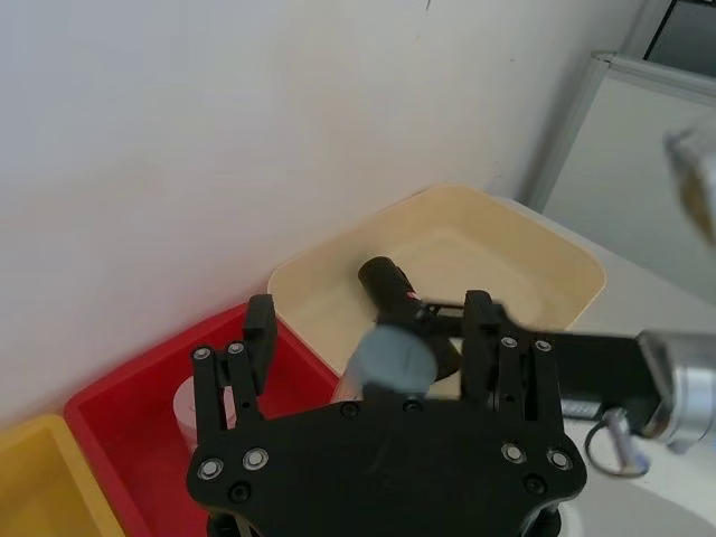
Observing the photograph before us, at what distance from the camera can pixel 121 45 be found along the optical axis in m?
0.247

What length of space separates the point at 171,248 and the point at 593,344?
0.302m

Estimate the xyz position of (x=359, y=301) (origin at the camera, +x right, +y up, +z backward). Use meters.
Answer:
(0.004, -0.041, -0.573)

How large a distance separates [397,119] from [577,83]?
0.472m

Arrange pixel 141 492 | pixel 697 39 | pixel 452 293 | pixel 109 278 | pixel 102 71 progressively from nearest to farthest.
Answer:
pixel 102 71 < pixel 109 278 < pixel 141 492 < pixel 452 293 < pixel 697 39

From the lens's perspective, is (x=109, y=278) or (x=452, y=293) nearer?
(x=109, y=278)

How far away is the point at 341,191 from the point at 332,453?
0.390 m

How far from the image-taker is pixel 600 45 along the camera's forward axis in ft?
2.417

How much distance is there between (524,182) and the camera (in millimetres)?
861

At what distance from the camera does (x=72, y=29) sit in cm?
22.7

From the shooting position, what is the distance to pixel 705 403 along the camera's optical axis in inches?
8.10

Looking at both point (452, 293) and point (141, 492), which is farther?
point (452, 293)

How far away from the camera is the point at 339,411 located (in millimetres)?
119

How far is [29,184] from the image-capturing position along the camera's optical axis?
0.249 metres

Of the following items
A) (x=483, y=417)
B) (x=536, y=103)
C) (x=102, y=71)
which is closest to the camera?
(x=483, y=417)

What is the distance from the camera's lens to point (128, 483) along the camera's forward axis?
1.155ft

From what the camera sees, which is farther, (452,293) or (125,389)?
(452,293)

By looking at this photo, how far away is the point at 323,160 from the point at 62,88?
22.9cm

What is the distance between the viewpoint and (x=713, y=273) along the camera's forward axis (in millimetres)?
744

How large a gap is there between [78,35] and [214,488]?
24.5 cm

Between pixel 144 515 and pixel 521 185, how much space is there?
0.798 meters

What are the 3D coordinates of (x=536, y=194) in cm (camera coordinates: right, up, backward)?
(36.1, 15.2, -88.2)

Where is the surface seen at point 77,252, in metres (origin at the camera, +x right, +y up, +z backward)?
(-0.187, 0.012, -0.292)
